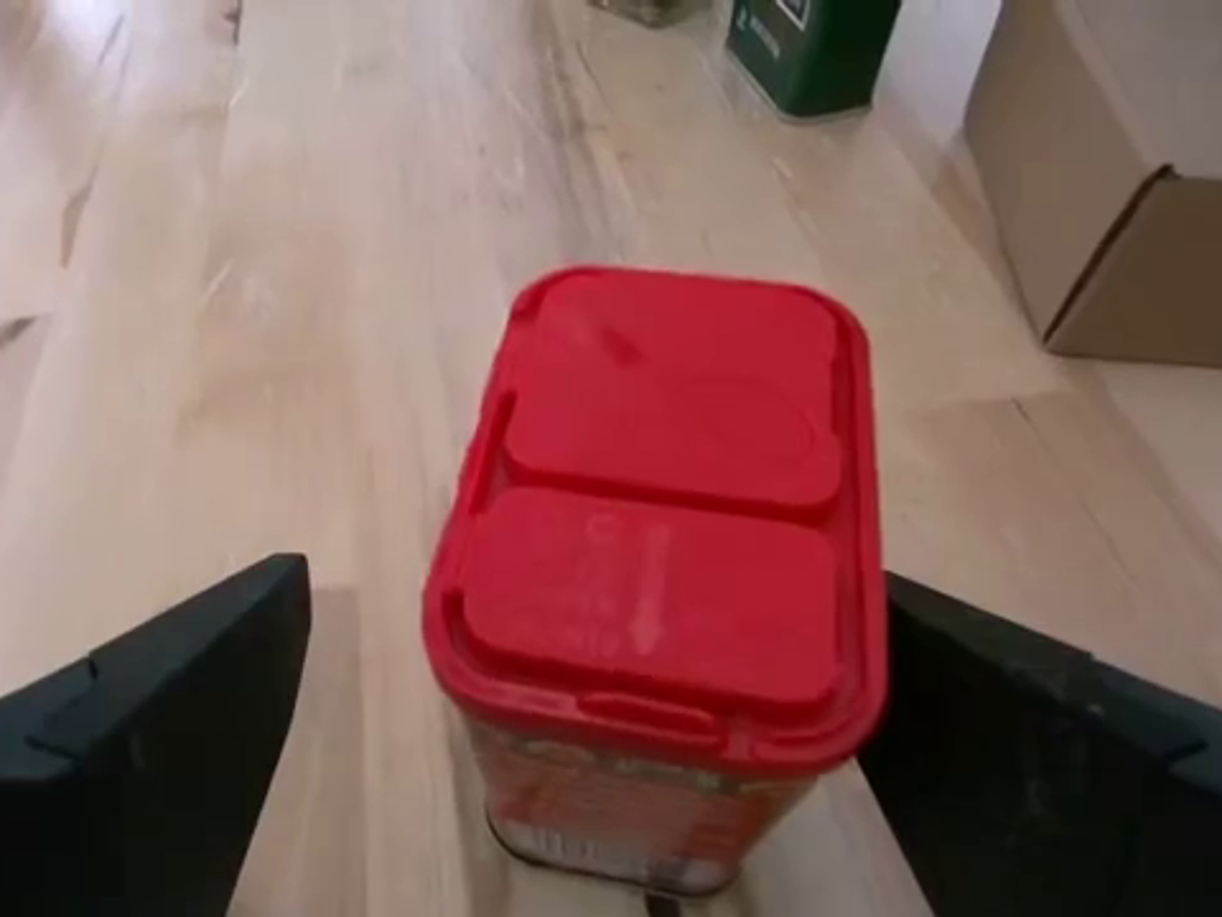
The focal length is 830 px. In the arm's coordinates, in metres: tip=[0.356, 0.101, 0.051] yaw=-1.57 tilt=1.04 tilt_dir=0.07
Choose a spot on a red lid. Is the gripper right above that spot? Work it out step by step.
Red lid: at (658, 612)
Where the gripper would land: (571, 602)
Gap right in the image ≈ 0.007 m
Gap up in the image ≈ -0.017 m
Image right, in the arm's axes = (cos(yaw), sin(yaw)) = (cos(-1.57), sin(-1.57)) = (0.001, -1.000)
Image up, in the arm's axes = (-sin(yaw), cos(yaw)) = (1.000, 0.001)
Move = gap right · image right + gap up · image up = 0.007 · (0.001, -1.000) + (-0.017) · (1.000, 0.001) = (-0.017, -0.007) m
New position = tip + move = (0.356, 0.101) + (-0.017, -0.007) = (0.339, 0.094) m
Length of the move = √((-0.017)² + (-0.007)²) = 0.018 m
Lined up (within 0.02 m)? 0.018 < 0.02, so yes
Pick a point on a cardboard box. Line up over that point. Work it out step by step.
Cardboard box: at (1139, 92)
Where the gripper would land: (571, 602)
Gap right in the image ≈ 0.133 m
Gap up in the image ≈ 0.126 m
Image right, in the arm's axes = (cos(yaw), sin(yaw)) = (cos(-1.57), sin(-1.57)) = (0.001, -1.000)
Image up, in the arm's axes = (-sin(yaw), cos(yaw)) = (1.000, 0.001)
Move = gap right · image right + gap up · image up = 0.133 · (0.001, -1.000) + 0.126 · (1.000, 0.001) = (0.126, -0.133) m
New position = tip + move = (0.356, 0.101) + (0.126, -0.133) = (0.482, -0.032) m
Length of the move = √(0.126² + (-0.133)²) = 0.183 m
Lined up before the move (within 0.02 m)? 0.183 ≥ 0.02, so no
